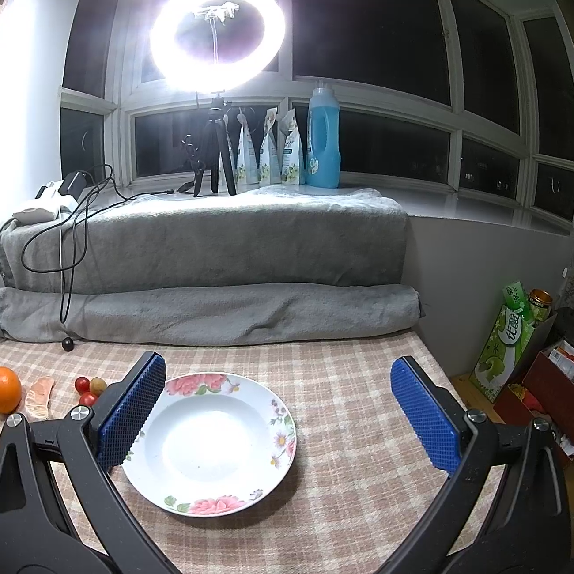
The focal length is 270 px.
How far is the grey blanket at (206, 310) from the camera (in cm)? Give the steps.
True span ≈ 8.9 cm
Opposite edges: (206, 287), (207, 345)
Apparent span = √((207 - 206)² + (345 - 287)²) = 58 px
Depth = focal length × true span / apparent span = 270 × 8.9 / 58 = 41.4 cm
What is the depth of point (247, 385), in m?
0.292
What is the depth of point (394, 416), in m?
0.271
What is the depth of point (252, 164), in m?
0.714
